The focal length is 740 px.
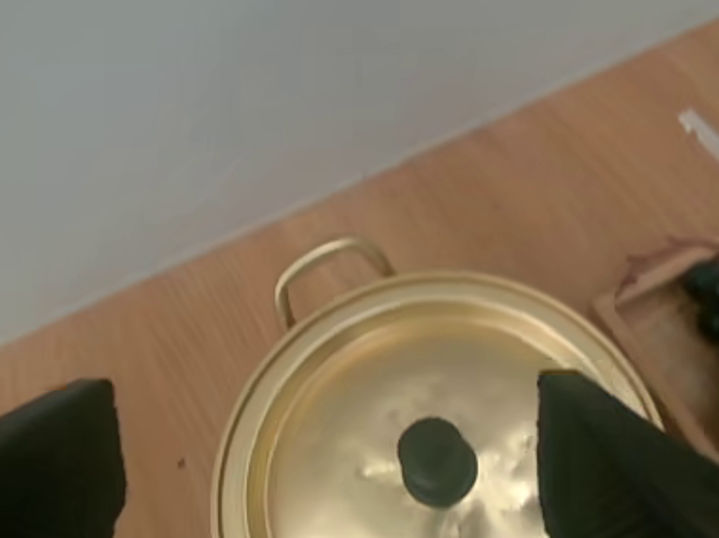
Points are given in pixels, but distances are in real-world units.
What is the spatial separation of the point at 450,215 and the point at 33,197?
0.216m

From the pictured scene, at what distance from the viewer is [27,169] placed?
13.69 inches

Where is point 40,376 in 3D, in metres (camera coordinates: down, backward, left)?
(0.058, -0.416, 0.173)

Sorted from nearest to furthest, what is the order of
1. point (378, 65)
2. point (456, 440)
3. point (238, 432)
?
point (456, 440)
point (238, 432)
point (378, 65)

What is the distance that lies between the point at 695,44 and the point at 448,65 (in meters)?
0.178

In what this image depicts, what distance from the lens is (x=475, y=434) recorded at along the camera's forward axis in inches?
10.89

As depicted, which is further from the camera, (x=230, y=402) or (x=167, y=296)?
(x=167, y=296)

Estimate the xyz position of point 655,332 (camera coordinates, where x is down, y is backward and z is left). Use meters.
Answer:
(0.031, -0.354, -0.145)

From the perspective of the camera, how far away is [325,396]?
30.3cm

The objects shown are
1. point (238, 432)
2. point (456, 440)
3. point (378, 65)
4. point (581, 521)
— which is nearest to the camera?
point (581, 521)

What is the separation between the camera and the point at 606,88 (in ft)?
1.477

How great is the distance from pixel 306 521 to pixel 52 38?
0.708 ft

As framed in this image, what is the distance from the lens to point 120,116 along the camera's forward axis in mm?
345

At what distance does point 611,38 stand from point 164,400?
0.336m

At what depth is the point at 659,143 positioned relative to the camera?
422mm

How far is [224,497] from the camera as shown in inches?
11.25

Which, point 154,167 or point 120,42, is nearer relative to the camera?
point 120,42

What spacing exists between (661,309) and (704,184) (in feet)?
0.301

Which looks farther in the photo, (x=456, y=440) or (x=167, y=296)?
(x=167, y=296)

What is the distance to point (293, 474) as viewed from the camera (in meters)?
0.289

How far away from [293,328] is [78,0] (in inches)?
6.17

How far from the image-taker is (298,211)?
0.443 metres

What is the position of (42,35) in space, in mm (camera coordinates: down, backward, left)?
(-94, -300, 126)
